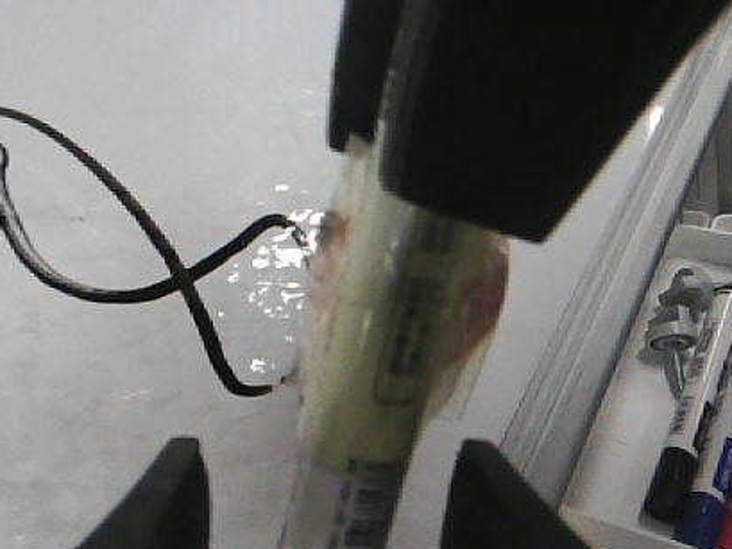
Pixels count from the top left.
Please identify which of pixel column 88, row 517 and pixel column 294, row 145 is nearest the camera. Tell me briefly.
It looks like pixel column 88, row 517 is nearer.
Say the depth of pixel column 20, row 431. Tell me briefly.
Looks like 17.5 centimeters.
Note to self: check how much farther pixel column 88, row 487 is from the camera than pixel column 355, row 224. Tell me briefly.
Pixel column 88, row 487 sits 8.1 centimeters further back.
farther from camera: pixel column 251, row 487 or pixel column 349, row 353? Tell me briefly.
That's pixel column 251, row 487.
How far apart, point to point, are pixel column 88, row 487 and pixel column 294, row 145? Tell me briefly.
They're about 10.9 centimeters apart.
What's the distance between pixel column 20, row 431 and pixel column 251, row 487? Tell me briefly.
Around 5.1 centimeters.
Roughly how far is pixel column 355, row 224 from pixel column 88, row 517 in the actual scene? Tell me briefly.
Roughly 11.0 centimeters in a straight line.
